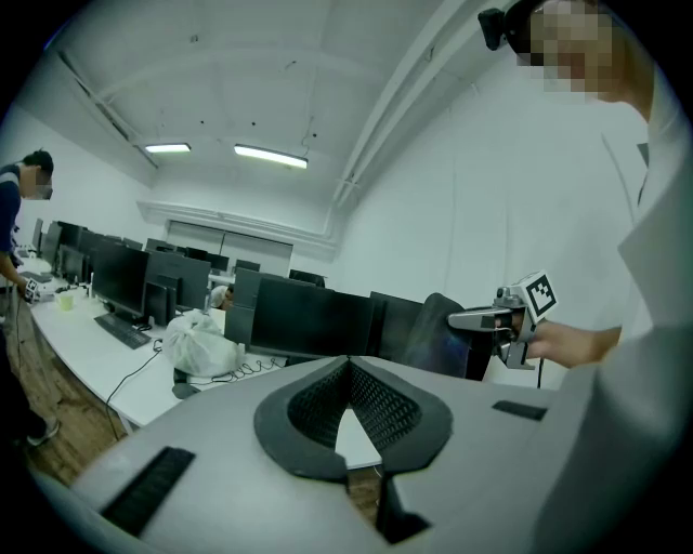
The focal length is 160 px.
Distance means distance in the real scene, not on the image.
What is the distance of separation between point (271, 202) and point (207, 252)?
5.759 ft

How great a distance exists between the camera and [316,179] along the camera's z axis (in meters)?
3.053

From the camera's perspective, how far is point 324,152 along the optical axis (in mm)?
2397

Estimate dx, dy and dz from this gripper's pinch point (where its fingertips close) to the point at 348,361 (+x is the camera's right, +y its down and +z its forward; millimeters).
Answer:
(-8, 2, -11)

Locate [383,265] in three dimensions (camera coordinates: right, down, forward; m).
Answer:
(0.334, -0.104, 1.519)

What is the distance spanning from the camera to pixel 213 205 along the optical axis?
272.5cm

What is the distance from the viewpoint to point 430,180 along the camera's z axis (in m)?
1.050

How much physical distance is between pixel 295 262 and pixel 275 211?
1184 millimetres

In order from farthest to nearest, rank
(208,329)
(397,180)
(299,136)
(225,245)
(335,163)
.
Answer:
(225,245) → (335,163) → (299,136) → (397,180) → (208,329)

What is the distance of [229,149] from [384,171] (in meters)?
3.036

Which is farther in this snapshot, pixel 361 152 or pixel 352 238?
pixel 352 238

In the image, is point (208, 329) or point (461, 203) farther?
point (461, 203)

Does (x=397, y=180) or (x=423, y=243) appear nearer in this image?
(x=423, y=243)

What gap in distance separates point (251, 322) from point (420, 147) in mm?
1932

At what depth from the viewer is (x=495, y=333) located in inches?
8.28

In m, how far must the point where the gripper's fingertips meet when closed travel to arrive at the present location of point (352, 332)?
0.678

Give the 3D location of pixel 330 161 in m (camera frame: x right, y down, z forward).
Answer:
(-0.318, -2.073, 2.581)

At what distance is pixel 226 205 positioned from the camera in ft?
9.191

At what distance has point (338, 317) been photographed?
739 mm

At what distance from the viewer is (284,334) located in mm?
671

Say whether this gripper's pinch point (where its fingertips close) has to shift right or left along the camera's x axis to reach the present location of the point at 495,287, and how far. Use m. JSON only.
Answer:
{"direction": "right", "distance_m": 0.576}

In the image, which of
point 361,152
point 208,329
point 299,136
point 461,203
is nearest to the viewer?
point 208,329

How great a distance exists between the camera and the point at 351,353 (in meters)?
0.748

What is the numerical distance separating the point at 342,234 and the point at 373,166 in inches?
60.70

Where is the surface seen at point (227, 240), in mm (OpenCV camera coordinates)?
(-2856, -853, 3322)

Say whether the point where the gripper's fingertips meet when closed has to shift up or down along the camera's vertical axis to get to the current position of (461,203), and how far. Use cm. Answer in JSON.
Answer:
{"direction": "up", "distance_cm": 45.5}

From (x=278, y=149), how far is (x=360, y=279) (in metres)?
2.797
